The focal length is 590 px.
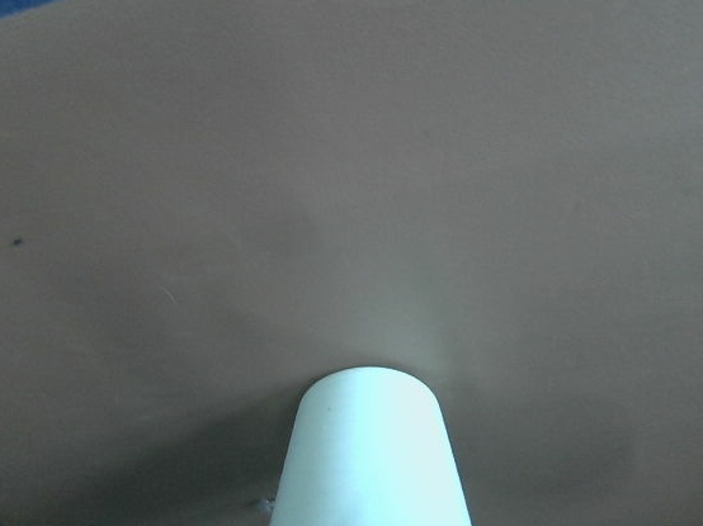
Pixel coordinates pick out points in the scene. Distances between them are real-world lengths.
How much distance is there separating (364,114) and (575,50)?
5.7 centimetres

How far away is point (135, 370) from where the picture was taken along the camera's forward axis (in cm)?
23.3

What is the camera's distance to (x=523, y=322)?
0.213 meters

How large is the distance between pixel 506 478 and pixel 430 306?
0.124 m

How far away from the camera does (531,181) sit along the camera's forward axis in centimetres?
17.4

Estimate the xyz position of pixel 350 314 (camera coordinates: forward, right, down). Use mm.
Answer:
(212, 0, 19)

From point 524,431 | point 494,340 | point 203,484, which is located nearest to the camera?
point 494,340

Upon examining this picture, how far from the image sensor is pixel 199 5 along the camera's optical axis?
0.144m

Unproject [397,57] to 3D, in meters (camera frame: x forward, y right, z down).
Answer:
(0.151, 0.012, -0.053)

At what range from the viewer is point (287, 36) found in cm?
14.8

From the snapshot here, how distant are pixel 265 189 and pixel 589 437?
18.4 centimetres

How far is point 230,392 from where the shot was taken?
241 millimetres

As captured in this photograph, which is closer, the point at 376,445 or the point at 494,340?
the point at 376,445

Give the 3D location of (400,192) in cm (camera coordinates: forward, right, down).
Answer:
(17.7, 1.5, -2.1)

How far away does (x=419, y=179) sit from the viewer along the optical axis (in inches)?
6.86

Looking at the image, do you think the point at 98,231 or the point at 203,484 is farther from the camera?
the point at 203,484

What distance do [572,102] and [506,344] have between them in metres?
0.097

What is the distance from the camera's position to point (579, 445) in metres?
0.263

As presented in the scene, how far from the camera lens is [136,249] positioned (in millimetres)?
193

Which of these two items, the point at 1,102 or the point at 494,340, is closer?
the point at 1,102

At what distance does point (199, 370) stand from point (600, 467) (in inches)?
7.43

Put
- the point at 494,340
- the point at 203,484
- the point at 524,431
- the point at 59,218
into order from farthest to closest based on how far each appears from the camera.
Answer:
1. the point at 203,484
2. the point at 524,431
3. the point at 494,340
4. the point at 59,218

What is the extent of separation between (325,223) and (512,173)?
5.9cm
